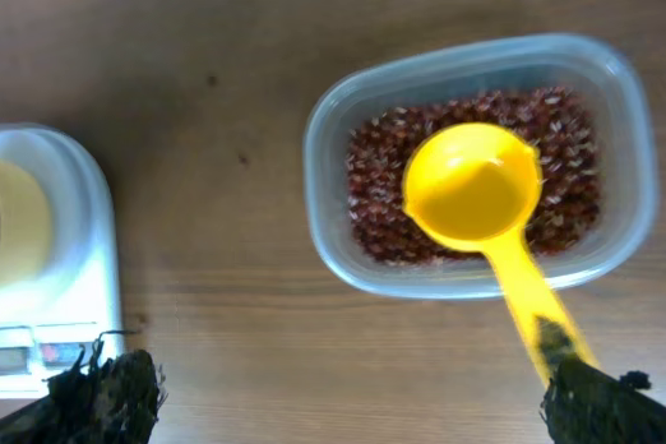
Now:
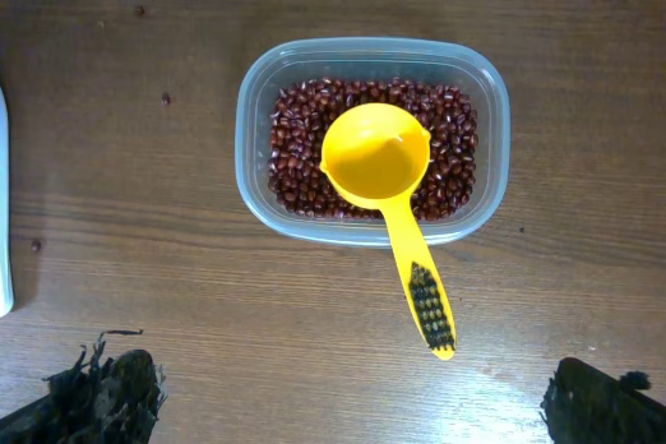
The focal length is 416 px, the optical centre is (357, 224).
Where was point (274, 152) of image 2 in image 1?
[354, 199]
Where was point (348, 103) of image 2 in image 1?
[429, 131]
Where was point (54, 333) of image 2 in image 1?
[165, 408]
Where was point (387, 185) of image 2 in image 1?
[489, 220]
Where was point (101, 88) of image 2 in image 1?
[185, 161]
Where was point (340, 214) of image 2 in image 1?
[438, 261]
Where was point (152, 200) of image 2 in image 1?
[240, 265]
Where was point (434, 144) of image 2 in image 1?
[542, 162]
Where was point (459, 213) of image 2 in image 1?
[589, 242]
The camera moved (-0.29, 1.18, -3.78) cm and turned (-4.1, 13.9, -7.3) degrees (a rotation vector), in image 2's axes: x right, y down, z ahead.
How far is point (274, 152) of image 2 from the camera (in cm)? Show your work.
Same point in image 1: (354, 199)
Lens distortion: small
Without the rotation = (354, 199) rotated by (4.1, -13.9, 7.3) degrees = (256, 161)
Shift in x = 256 - 274 = -18 px
Pixels from centre = 256 - 357 = -101 px
Depth = (focal length · move right - pixels from centre · move ahead) / shift = (416 · (-0.29) - (-101) · (-3.78)) / (-18) = (-120.64 - 381.78) / (-18) = -502.42 / (-18) = 27.9 cm
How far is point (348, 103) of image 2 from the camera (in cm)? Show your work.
Same point in image 1: (429, 131)
Lens distortion: small
Without the rotation = (429, 131) rotated by (4.1, -13.9, 7.3) degrees = (341, 104)
Shift in x = 341 - 348 = -7 px, too small to triangulate
Depth ≈ 27.3 cm
